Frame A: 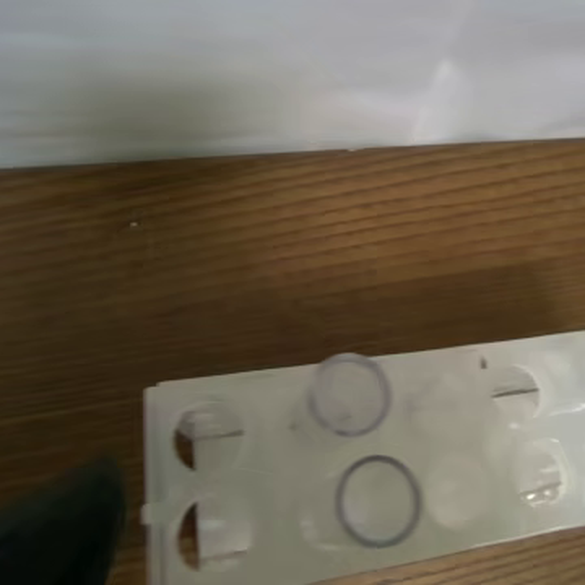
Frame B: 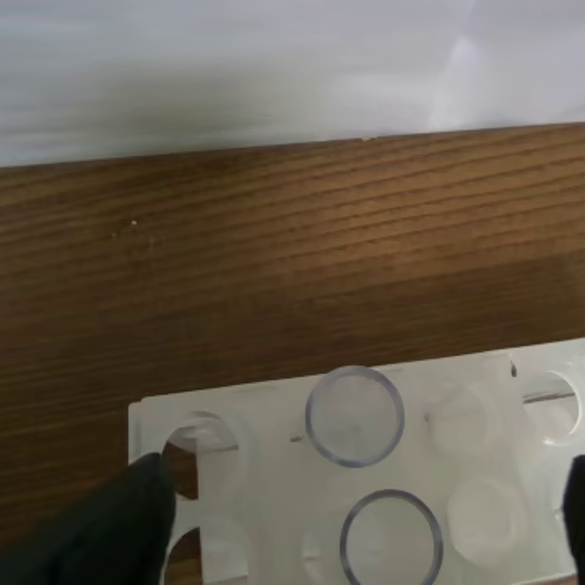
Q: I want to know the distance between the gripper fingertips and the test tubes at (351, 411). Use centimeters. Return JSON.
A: {"answer_cm": 3.2}
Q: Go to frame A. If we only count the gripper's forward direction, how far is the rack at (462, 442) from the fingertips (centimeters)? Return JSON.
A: {"answer_cm": 4.3}
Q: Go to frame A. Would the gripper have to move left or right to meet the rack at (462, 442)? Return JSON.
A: {"answer": "right"}
